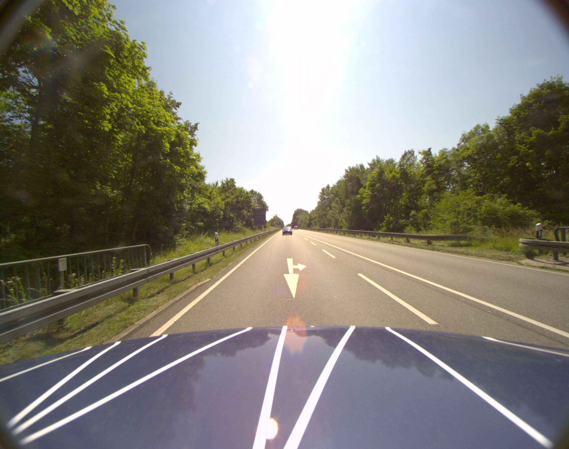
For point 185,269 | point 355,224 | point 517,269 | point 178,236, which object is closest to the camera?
point 185,269

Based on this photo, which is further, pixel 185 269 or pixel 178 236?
pixel 178 236

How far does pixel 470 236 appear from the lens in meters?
12.0

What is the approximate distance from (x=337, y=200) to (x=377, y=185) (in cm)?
1881

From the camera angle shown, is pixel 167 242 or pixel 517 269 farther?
pixel 167 242

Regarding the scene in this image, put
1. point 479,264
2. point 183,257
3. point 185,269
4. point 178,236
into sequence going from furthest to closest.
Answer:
point 178,236, point 183,257, point 479,264, point 185,269

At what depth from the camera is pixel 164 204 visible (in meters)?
10.4

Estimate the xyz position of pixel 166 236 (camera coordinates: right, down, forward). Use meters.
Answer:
(-7.05, 0.57, 11.78)

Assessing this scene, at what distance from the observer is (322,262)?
8.97m

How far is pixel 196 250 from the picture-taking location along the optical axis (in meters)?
13.2

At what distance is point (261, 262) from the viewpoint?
907cm

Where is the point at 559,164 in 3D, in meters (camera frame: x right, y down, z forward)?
(18.06, -4.09, 13.17)

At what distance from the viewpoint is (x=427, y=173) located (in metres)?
22.2

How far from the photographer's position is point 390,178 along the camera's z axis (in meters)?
26.2

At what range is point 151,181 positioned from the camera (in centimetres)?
989

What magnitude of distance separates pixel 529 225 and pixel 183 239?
23.0 metres

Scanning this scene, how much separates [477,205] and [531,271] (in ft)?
31.1

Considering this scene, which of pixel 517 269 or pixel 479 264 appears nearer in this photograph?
pixel 517 269

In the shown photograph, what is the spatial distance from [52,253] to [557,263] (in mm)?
16846

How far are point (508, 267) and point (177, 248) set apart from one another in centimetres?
1601

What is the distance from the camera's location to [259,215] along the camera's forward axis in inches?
1601

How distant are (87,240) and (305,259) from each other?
9.39 meters

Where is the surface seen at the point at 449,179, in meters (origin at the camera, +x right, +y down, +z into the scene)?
(17.26, -5.01, 21.11)
